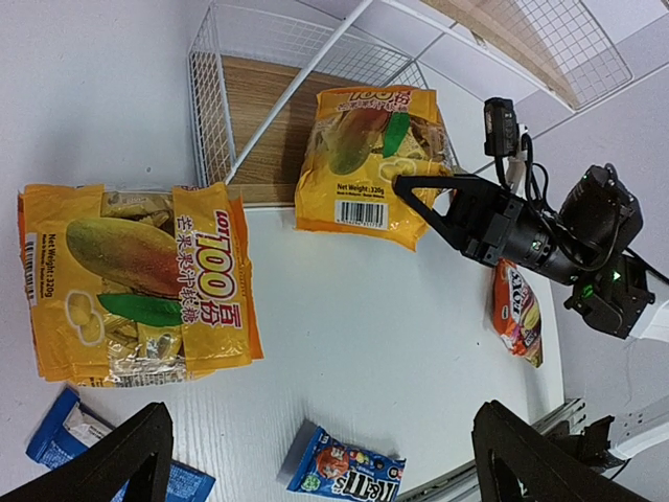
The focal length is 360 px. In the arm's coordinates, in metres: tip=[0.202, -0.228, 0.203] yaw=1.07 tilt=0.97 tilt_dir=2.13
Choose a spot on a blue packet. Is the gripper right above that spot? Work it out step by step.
Blue packet: at (70, 429)
Going straight down, the gripper lands at: (176, 387)
Error right in the image ≈ -0.084 m
Error up in the image ≈ -0.040 m
Image right, in the arm's axes = (cos(yaw), sin(yaw)) = (cos(1.07), sin(1.07)) = (0.480, 0.877)
Image up, in the arm's axes = (-sin(yaw), cos(yaw)) = (-0.877, 0.480)
Move = error right · image right + error up · image up = -0.084 · (0.480, 0.877) + (-0.040) · (-0.877, 0.480) = (-0.005, -0.093) m
Target = tip + move = (0.202, -0.228) + (-0.005, -0.093) = (0.197, -0.321) m
Distance to move = √((-0.005)² + (-0.093)²) = 0.093 m
Lined up (within 0.02 m)? 0.093 ≥ 0.02, so no
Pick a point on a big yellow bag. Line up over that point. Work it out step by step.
Big yellow bag: at (138, 277)
Going straight down, the gripper lands at: (176, 387)
Error right in the image ≈ -0.044 m
Error up in the image ≈ 0.070 m
Image right, in the arm's axes = (cos(yaw), sin(yaw)) = (cos(1.07), sin(1.07)) = (0.480, 0.877)
Image up, in the arm's axes = (-sin(yaw), cos(yaw)) = (-0.877, 0.480)
Move = error right · image right + error up · image up = -0.044 · (0.480, 0.877) + 0.070 · (-0.877, 0.480) = (-0.083, -0.005) m
Target = tip + move = (0.202, -0.228) + (-0.083, -0.005) = (0.119, -0.233) m
Distance to move = √((-0.083)² + (-0.005)²) = 0.083 m
Lined up to begin with (within 0.02 m)? 0.083 ≥ 0.02, so no
